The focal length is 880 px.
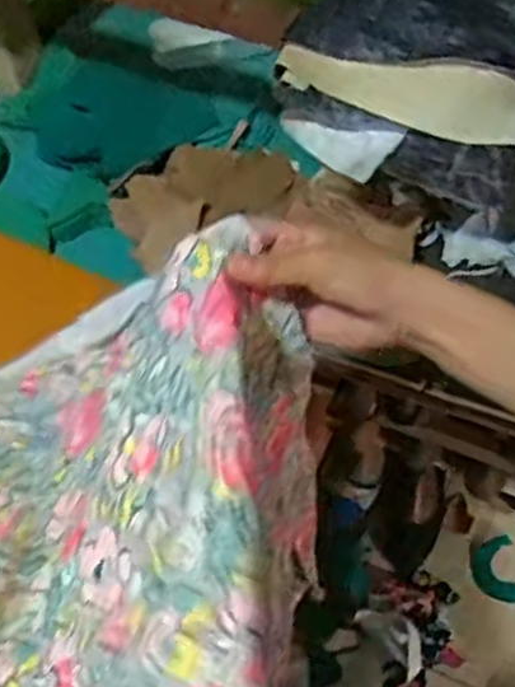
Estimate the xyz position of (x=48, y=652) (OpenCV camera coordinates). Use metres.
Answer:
(-0.115, 0.172, 0.510)

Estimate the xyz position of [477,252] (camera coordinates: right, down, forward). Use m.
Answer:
(0.219, -0.091, 0.853)

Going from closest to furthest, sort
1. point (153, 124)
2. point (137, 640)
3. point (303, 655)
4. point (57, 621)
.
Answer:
point (137, 640) → point (57, 621) → point (153, 124) → point (303, 655)

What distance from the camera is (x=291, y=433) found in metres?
0.611

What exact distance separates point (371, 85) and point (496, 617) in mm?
869

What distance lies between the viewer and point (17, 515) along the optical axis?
59.9cm

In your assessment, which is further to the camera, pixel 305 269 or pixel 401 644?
pixel 401 644

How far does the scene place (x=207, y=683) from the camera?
0.387 metres

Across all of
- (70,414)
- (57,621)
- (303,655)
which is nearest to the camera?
(57,621)

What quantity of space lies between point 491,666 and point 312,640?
25.6 centimetres

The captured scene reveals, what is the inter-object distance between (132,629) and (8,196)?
620mm

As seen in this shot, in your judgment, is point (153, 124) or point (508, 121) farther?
point (153, 124)

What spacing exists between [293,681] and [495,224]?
2.295 ft

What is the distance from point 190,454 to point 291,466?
201 mm

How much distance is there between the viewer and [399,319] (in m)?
0.482

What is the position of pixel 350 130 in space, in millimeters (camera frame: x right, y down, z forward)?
(74, -168, 688)

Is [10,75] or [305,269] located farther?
[10,75]

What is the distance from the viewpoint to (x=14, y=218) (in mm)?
929

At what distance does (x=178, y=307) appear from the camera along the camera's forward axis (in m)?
0.483

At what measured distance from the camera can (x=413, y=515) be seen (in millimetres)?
1336

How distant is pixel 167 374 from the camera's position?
0.482 meters

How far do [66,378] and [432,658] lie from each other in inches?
31.80

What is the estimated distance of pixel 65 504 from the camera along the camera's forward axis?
1.858 ft
